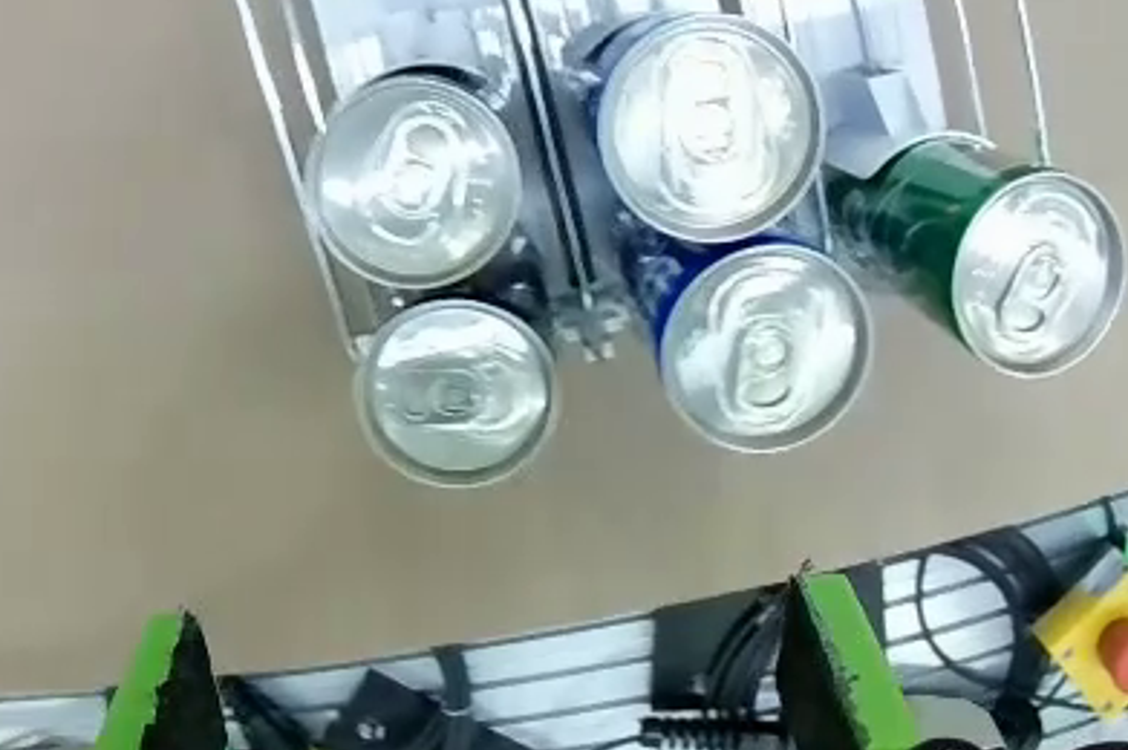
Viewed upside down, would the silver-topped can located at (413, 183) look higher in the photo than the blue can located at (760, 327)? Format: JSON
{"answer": "no"}

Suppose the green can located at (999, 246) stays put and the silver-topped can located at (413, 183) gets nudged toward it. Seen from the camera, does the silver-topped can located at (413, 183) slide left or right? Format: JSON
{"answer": "right"}

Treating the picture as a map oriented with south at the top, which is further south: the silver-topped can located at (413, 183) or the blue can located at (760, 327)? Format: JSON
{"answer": "the silver-topped can"}

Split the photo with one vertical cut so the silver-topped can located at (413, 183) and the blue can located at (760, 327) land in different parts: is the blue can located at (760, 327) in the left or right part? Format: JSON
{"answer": "right"}

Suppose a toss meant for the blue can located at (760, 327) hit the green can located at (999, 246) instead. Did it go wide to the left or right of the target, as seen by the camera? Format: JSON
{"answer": "right"}

